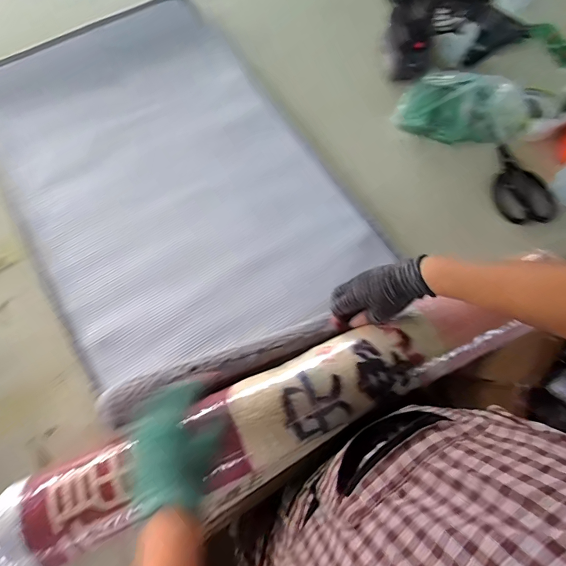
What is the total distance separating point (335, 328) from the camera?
552mm

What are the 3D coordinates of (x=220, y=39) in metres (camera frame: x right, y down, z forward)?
(-0.124, -0.480, 0.714)

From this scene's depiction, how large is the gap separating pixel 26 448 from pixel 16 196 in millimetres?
382

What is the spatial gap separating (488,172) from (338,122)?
318 millimetres

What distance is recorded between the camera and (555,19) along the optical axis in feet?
2.66

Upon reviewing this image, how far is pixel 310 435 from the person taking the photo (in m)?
0.49

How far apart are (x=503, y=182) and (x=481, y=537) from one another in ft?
1.96

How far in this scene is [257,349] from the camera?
0.53 meters

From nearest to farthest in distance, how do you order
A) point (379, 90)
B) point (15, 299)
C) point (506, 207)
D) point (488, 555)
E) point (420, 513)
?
point (488, 555) < point (420, 513) < point (15, 299) < point (506, 207) < point (379, 90)

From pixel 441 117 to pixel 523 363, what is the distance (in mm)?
567

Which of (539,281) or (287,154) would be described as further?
(287,154)

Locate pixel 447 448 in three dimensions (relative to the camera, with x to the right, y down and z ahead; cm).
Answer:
(13.4, 13.4, 33.0)

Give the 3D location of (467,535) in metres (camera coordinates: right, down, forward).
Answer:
(0.114, 0.156, 0.256)

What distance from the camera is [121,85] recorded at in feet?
2.28

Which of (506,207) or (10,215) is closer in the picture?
(10,215)

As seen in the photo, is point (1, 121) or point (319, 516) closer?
point (319, 516)

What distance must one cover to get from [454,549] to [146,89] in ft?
2.62

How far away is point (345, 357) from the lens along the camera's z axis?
1.625 feet

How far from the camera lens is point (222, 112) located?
0.72 metres

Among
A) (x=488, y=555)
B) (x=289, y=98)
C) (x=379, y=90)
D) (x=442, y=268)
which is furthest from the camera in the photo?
(x=289, y=98)

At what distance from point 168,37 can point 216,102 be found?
15.7 cm

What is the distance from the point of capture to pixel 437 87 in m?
0.66

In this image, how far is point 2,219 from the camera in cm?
59.6
